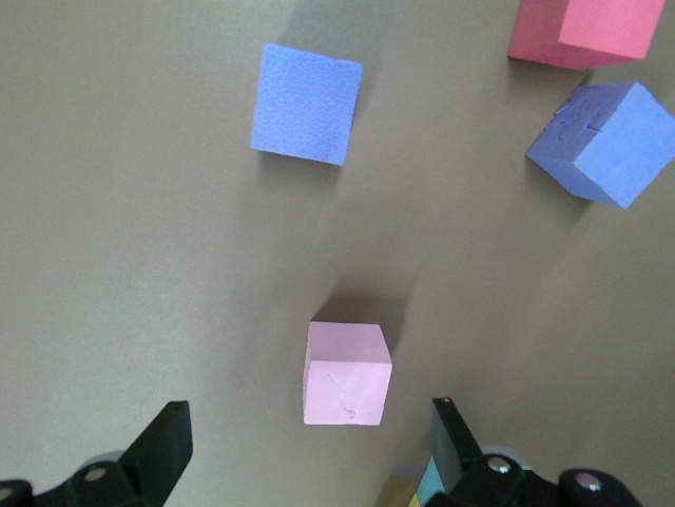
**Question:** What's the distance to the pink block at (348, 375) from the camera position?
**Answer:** The depth is 12.2 in.

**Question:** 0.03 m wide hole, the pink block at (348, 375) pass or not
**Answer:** No.

